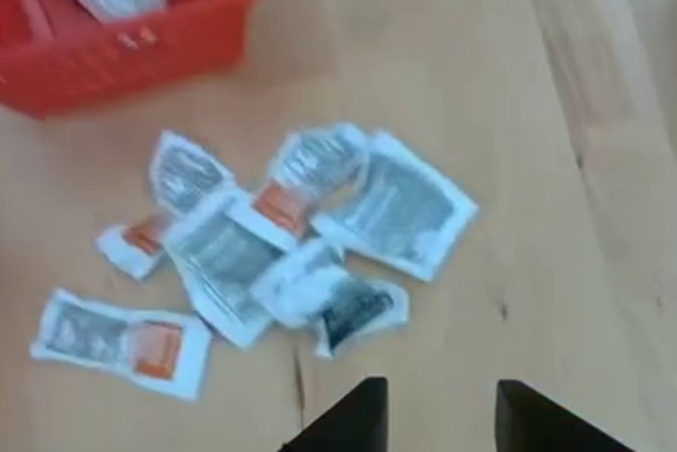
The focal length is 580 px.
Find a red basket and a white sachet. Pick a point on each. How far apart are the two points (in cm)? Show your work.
Red basket: pixel (29, 27), depth: about 23.3 cm
White sachet: pixel (140, 344), depth: about 21.5 cm
Offset in the image plane: about 14.0 cm
Depth offset = 23.3 - 21.5 = 1.8 cm
Total distance = sqrt(offset in the image plane^2 + depth offset^2) = sqrt(14.0^2 + 1.8^2) = 14.1 cm
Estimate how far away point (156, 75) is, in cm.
22.3
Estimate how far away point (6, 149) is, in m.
0.224
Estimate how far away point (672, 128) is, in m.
0.259
